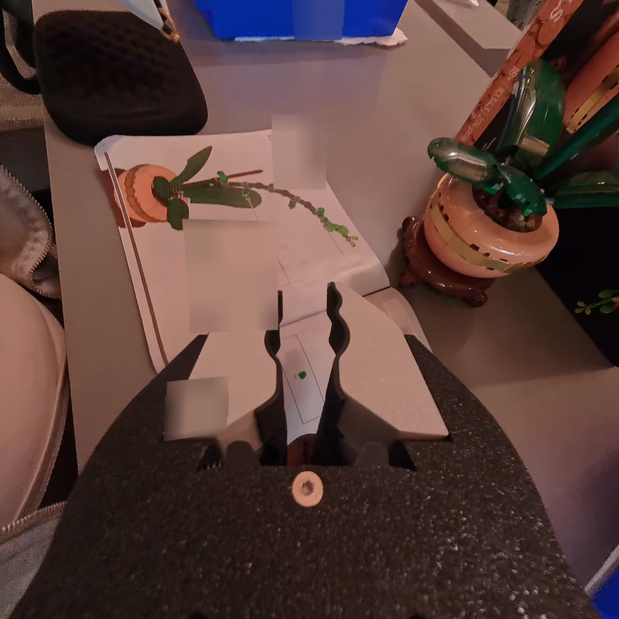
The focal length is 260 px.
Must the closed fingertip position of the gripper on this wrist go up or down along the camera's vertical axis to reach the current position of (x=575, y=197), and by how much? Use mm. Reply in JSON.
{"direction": "up", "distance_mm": 46}

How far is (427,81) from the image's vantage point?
14.08 inches

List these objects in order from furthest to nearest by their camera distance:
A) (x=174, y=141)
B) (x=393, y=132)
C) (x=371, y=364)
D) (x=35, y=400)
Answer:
(x=393, y=132), (x=174, y=141), (x=35, y=400), (x=371, y=364)

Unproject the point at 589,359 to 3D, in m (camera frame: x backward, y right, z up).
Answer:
(-0.216, 0.233, -0.042)

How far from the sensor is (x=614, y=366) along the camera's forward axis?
8.57 inches

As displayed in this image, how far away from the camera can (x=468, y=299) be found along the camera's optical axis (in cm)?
21.0

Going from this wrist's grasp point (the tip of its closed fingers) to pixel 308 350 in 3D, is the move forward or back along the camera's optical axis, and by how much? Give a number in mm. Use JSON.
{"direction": "forward", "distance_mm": 33}

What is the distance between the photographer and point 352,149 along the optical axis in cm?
27.2

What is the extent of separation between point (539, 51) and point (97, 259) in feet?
1.192

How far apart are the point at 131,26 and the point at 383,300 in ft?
1.211

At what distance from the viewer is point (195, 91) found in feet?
0.799

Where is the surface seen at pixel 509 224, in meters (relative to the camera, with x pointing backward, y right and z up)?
(-0.156, 0.120, 0.051)

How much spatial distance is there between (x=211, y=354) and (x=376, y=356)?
2.11 inches

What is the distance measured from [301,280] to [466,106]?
36.2 centimetres

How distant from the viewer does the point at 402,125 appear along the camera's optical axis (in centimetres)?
30.5

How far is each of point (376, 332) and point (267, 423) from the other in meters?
0.049

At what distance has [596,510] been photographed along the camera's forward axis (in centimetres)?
16.8

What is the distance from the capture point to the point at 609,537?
16.3cm

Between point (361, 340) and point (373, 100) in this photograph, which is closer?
point (361, 340)

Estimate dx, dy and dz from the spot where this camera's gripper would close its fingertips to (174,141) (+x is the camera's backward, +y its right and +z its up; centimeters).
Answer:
(-8.6, -11.7, 13.8)

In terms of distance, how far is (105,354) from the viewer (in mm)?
156

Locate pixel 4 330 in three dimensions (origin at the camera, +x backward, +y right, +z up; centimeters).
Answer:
(-14.9, -17.4, -1.2)

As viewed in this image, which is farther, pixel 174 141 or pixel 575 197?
pixel 174 141

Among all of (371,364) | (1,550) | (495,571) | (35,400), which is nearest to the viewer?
(495,571)

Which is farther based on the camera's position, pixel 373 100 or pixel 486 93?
pixel 373 100

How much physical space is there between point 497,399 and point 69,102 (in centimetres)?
40.2

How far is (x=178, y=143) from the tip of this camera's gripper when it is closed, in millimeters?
197
